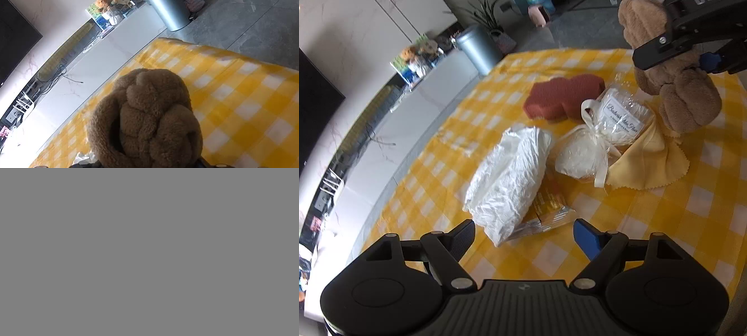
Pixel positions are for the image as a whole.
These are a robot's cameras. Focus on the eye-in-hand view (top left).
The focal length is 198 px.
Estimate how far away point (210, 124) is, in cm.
26.5
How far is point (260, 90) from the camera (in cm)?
24.7
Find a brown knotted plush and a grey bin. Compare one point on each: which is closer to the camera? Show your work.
Brown knotted plush: pixel (148, 126), depth ≈ 10.3 cm
Grey bin: pixel (169, 5), depth ≈ 138.8 cm
Compare the depths: 10.3 < 138.8
Closer to the camera: brown knotted plush
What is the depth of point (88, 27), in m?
1.66
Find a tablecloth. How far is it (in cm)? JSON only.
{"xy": [274, 116], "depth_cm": 21.1}
